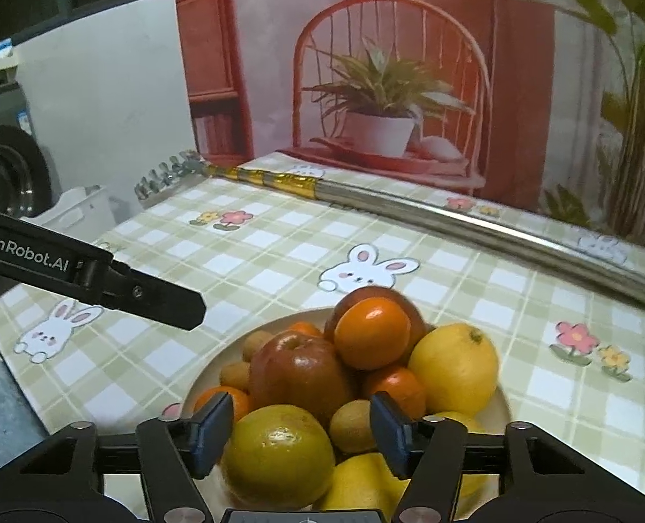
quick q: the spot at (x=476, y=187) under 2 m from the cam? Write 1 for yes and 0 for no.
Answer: 1
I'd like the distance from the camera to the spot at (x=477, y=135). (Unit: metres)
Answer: 0.67 m.
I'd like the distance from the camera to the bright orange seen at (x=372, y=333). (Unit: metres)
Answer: 0.19 m.
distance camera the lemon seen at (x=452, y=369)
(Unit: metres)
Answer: 0.20 m.
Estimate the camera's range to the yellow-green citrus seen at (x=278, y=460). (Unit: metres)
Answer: 0.12 m.
